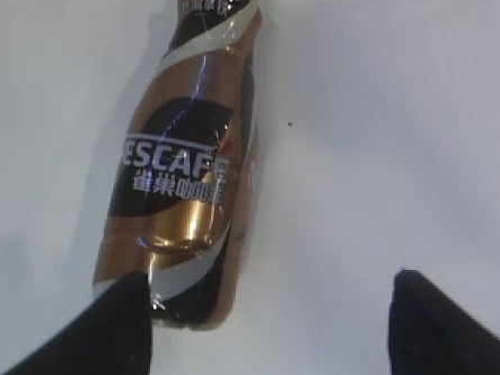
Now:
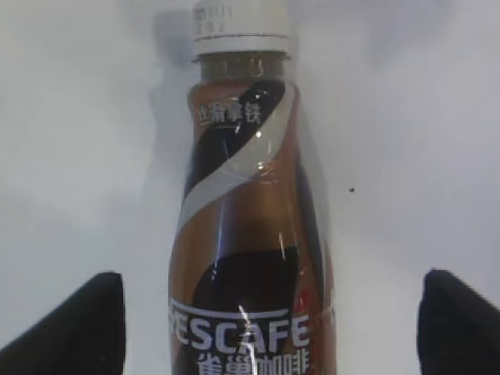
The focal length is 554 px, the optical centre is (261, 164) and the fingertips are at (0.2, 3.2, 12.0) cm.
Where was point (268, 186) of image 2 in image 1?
[224, 61]
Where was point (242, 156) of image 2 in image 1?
[210, 34]
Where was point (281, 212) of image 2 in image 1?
[228, 82]
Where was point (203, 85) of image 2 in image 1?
out of view
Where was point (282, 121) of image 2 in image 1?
[244, 22]
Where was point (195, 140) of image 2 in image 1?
[177, 27]
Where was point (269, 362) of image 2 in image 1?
[190, 184]
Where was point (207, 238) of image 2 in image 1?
[168, 85]
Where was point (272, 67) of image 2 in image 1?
out of view
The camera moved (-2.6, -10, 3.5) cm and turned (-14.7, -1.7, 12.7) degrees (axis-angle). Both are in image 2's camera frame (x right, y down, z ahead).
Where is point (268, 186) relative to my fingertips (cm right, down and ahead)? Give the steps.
Match in image 1: (224, 61)
Lens distortion: small
With the camera's turn undone = (224, 61) rotated by (14.7, 1.7, -12.7) degrees = (198, -85)
Parallax in y = -85 - 186 = -271 px
Pixels from centre = -85 - 164 = -249 px
Depth = (focal length * move down - pixels from centre * move ahead) / parallax = (554 * (-10) - (-249) * 3.5) / (-271) = (-5540 - (-871.5)) / (-271) = -4668.5 / (-271) = 17.2 cm
Right of the camera = (x - centre x) * depth / focal length = (268 - 261) * 17.2 / 554 = 0.2 cm
Down from the camera = (y - centre y) * depth / focal length = (186 - 164) * 17.2 / 554 = 0.7 cm
From the fingertips = (right, down, depth) - fingertips = (0.2, 0.7, 17.2) - (0.2, 3.2, 12.0) = (0.0, -2.5, 5.2) cm
Between the fingers? no
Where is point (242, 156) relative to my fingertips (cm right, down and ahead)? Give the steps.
Match in image 1: (210, 34)
Lens distortion: small
With the camera's turn undone = (210, 34) rotated by (14.7, 1.7, -12.7) degrees = (176, -113)
Parallax in y = -113 - 156 = -269 px
Pixels from centre = -113 - 164 = -277 px
Depth = (focal length * move down - pixels from centre * move ahead) / parallax = (554 * (-10) - (-277) * 3.5) / (-269) = (-5540 - (-969.5)) / (-269) = -4570.5 / (-269) = 17.0 cm
Right of the camera = (x - centre x) * depth / focal length = (242 - 261) * 17.0 / 554 = -0.6 cm
Down from the camera = (y - centre y) * depth / focal length = (156 - 164) * 17.0 / 554 = -0.2 cm
From the fingertips = (right, down, depth) - fingertips = (-0.6, -0.2, 17.0) - (0.2, 3.2, 12.0) = (-0.8, -3.4, 5.0) cm
Between the fingers? no
